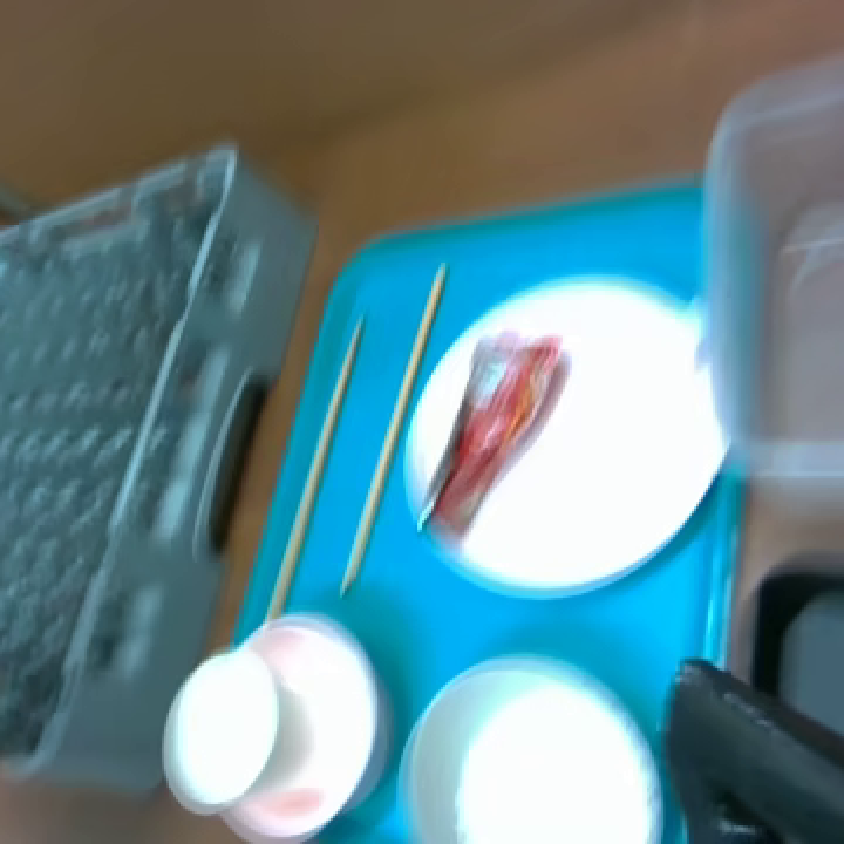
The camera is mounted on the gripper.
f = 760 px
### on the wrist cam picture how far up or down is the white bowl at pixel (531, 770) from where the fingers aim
Shift 249 millimetres down to line up.

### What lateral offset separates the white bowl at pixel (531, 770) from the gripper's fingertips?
109 millimetres right, roughly.

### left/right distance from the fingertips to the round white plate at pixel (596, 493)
Close to 155 millimetres right.

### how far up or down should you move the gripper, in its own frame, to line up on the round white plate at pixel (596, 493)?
It's 140 millimetres down.

